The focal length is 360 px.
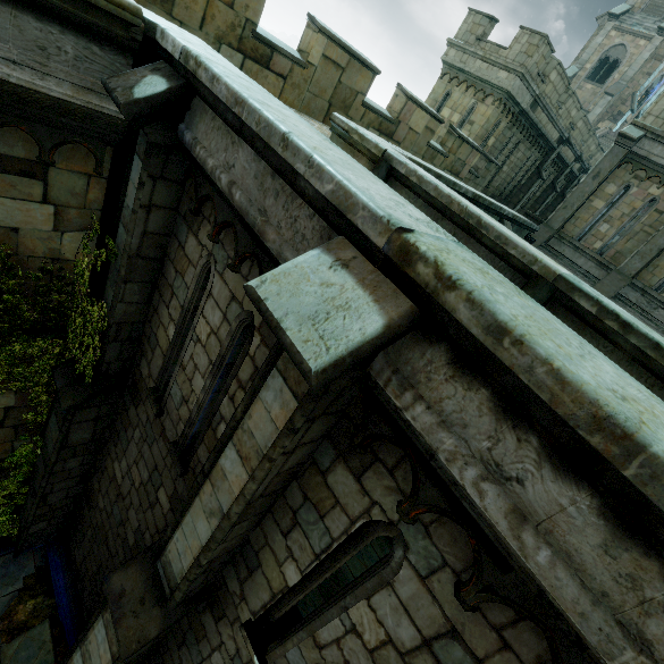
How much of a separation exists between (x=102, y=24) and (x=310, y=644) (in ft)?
20.0

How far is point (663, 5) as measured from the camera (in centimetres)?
2847

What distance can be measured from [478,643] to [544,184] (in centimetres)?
2748

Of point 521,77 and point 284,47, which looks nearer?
point 284,47

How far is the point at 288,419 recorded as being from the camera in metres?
2.48

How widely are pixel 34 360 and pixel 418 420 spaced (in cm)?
639

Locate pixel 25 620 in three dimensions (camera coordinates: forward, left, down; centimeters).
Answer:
(733, 614, 575)

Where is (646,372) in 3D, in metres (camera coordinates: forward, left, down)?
(3.88, -3.31, 0.42)

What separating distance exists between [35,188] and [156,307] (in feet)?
6.37

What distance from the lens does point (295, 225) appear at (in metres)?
2.72

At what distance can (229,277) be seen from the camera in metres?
3.78

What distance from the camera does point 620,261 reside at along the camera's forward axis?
13.8m

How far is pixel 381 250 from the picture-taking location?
2.19m

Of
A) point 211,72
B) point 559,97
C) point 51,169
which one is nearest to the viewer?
point 211,72

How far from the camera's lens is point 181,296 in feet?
15.1

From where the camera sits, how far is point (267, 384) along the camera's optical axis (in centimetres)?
267

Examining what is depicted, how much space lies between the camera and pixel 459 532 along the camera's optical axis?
2.22 metres

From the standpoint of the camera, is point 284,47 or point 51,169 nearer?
point 51,169

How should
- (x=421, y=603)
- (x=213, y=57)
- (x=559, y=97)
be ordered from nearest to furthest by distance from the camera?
(x=421, y=603), (x=213, y=57), (x=559, y=97)

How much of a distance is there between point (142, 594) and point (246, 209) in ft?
14.7

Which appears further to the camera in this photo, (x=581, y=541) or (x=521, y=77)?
(x=521, y=77)

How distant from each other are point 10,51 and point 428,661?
612cm

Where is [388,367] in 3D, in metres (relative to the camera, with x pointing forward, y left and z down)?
(2.19, -0.34, 0.21)
